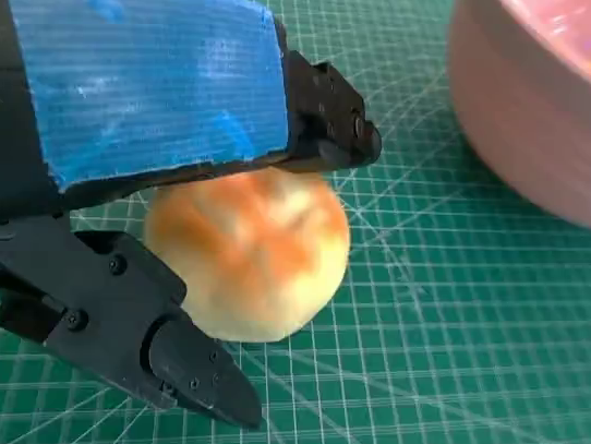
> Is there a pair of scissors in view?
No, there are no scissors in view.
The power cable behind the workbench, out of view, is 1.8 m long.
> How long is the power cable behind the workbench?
1.8 m
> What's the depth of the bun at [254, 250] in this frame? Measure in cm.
12.4 cm.
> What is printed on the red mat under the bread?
The mat is actually green, and it has a grid of pale lines printed on it.
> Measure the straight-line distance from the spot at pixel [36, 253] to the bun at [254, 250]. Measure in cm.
6.4 cm.
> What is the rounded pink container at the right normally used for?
It looks like a bowl, which is normally used for holding food or other items.
